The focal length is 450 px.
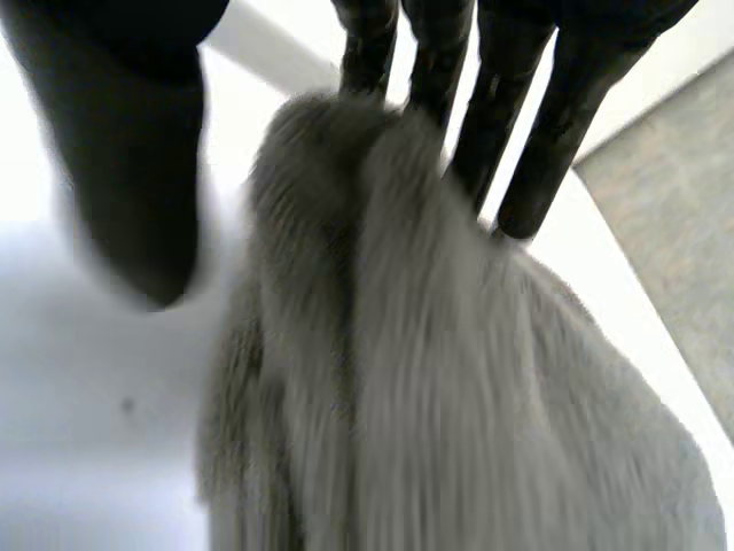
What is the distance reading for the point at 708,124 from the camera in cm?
69.0

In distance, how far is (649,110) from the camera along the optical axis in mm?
764

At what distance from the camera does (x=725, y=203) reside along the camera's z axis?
0.635 meters

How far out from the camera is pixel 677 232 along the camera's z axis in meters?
0.671

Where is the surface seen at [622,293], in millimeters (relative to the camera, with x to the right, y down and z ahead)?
(344, 28, 596)

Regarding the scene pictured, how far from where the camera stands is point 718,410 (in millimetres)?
562

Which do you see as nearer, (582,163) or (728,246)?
(728,246)

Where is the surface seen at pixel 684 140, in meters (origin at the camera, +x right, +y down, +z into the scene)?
(0.510, -0.208, 0.710)

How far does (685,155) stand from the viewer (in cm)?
70.0

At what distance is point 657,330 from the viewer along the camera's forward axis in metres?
0.610

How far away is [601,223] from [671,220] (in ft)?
0.317

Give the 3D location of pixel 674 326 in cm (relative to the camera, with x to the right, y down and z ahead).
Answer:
(43.9, 7.7, 63.0)

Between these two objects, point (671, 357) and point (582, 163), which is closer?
point (671, 357)

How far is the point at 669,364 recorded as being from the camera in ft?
1.838

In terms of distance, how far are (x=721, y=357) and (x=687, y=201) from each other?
23.9 centimetres

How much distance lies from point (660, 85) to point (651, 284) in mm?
329

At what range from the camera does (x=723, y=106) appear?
0.682 m

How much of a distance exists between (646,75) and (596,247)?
311 mm

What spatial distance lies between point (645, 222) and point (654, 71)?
0.237 meters

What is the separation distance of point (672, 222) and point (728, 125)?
0.160 m
